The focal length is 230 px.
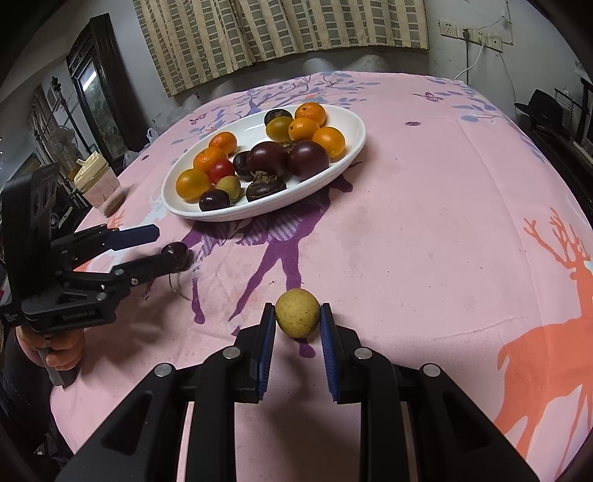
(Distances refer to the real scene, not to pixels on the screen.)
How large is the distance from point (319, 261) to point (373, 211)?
63 mm

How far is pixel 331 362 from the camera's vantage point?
0.259ft

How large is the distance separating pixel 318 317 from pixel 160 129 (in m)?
1.50

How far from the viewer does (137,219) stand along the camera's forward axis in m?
0.28

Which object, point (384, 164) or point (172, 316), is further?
point (384, 164)

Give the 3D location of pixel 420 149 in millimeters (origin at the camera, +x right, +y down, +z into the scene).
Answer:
(142, -120, 218)

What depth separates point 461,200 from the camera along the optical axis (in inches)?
6.30

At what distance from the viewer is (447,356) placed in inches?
3.85

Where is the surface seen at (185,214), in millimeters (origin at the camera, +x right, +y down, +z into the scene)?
(-100, -34, 184)

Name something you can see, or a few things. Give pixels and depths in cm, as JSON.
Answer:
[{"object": "small round yellow-green fruit", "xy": [297, 313], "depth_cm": 11.4}]

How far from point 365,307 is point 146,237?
0.21 meters

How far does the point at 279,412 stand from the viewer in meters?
0.10

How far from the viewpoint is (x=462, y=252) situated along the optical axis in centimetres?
13.3

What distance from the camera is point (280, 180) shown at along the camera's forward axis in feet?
0.62

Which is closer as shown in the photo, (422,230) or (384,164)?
(422,230)

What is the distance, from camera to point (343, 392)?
6.3 centimetres

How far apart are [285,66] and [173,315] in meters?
1.18

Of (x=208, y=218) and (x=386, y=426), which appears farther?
(x=208, y=218)
